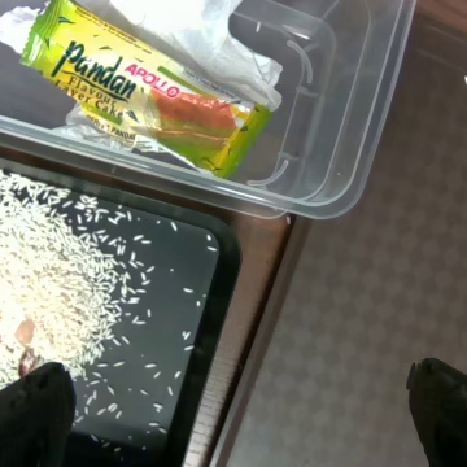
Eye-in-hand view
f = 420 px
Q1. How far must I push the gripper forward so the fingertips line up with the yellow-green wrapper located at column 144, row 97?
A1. The yellow-green wrapper located at column 144, row 97 is 18.6 cm ahead.

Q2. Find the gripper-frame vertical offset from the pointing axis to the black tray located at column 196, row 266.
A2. Shift 7.5 cm down.

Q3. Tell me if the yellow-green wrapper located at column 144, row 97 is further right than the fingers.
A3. no

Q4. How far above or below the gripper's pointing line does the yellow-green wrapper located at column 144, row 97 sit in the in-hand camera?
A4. Should be 3.5 cm up.

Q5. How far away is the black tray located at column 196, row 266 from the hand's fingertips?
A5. Roughly 19.6 cm.

